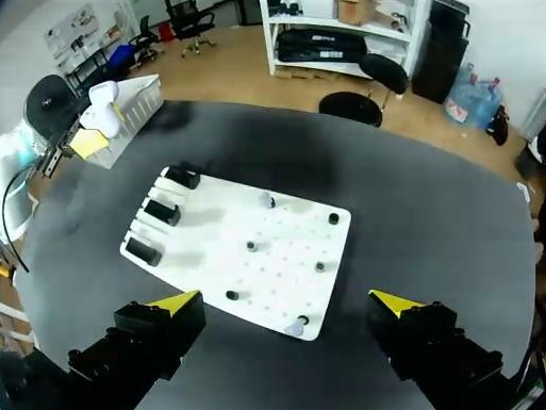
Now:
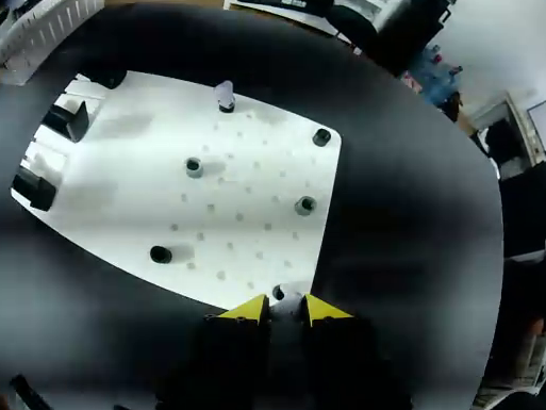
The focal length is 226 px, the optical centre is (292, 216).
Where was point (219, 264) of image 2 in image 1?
[266, 302]
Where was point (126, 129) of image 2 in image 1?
[206, 219]
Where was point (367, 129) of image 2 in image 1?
[376, 200]
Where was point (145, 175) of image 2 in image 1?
[222, 250]
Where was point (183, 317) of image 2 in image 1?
[243, 332]
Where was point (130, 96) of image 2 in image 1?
[205, 195]
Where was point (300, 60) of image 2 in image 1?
[322, 149]
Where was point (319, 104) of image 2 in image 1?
[337, 190]
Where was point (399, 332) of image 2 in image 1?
hidden
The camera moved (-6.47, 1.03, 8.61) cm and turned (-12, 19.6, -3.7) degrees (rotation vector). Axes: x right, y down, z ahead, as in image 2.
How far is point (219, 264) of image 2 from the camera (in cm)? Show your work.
Same point in image 1: (266, 302)
Lens distortion: too large to triangulate
Estimated depth ~ 13.6 cm
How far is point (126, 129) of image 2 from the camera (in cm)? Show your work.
Same point in image 1: (206, 219)
Lens distortion: too large to triangulate
Estimated depth ~ 13.2 cm
